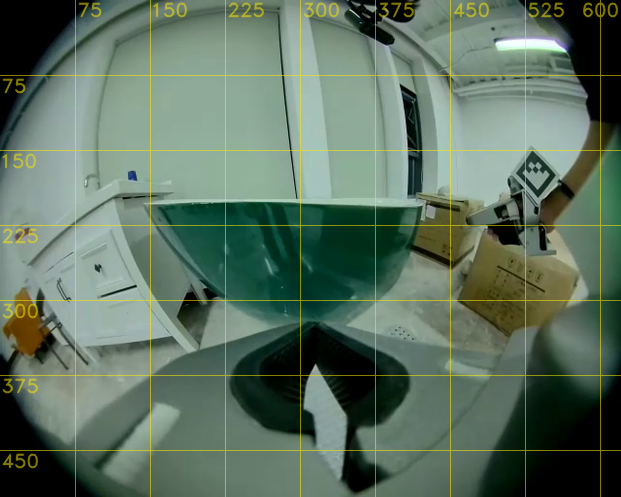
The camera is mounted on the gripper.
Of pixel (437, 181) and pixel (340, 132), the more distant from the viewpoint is pixel (437, 181).
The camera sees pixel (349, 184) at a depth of 131 cm.
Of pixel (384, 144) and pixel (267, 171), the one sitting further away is pixel (384, 144).
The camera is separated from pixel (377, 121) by 113 cm.
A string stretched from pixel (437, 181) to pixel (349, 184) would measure 142 cm.
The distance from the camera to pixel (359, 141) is 117 cm.
